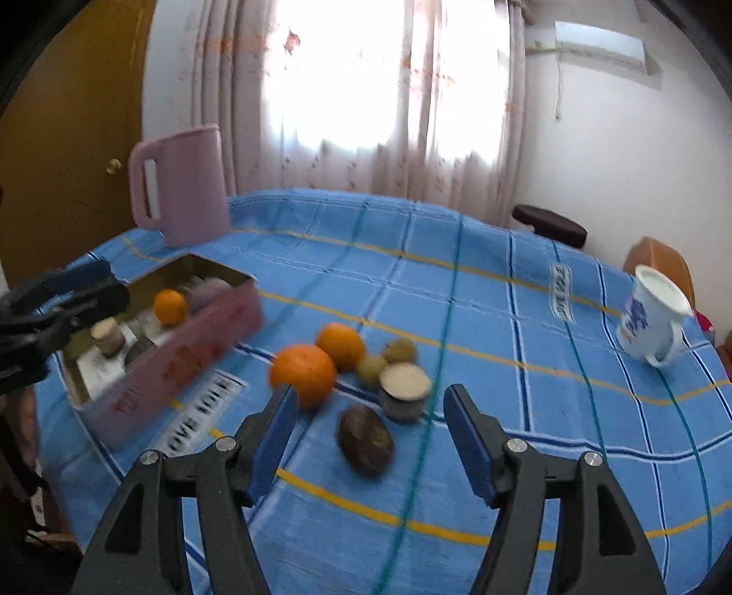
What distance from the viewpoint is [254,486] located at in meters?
0.062

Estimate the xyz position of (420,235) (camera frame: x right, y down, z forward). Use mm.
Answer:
(74, -115, 387)

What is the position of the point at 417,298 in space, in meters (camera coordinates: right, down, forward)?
(0.054, -0.019, 0.305)

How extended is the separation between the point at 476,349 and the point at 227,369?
217mm

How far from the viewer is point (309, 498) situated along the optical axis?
0.132 meters

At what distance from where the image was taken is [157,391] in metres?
0.160

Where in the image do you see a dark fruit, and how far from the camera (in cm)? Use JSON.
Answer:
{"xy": [366, 440], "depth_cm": 14.1}

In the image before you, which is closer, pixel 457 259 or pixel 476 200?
pixel 457 259

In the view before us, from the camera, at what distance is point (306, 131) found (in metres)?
0.972

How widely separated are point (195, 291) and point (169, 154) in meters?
0.314

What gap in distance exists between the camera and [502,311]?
293mm

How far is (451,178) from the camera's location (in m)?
1.593

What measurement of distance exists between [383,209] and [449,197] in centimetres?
146.1

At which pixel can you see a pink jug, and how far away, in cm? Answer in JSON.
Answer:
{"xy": [183, 183], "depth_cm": 36.0}

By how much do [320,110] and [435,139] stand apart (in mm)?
713

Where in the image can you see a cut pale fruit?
(108, 336)

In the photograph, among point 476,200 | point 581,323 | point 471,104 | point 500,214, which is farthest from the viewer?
point 500,214

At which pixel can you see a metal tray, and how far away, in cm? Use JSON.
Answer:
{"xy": [183, 361], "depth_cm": 18.1}

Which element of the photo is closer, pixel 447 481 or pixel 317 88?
pixel 447 481

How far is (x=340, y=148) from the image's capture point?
44.30 inches

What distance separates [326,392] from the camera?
178 millimetres
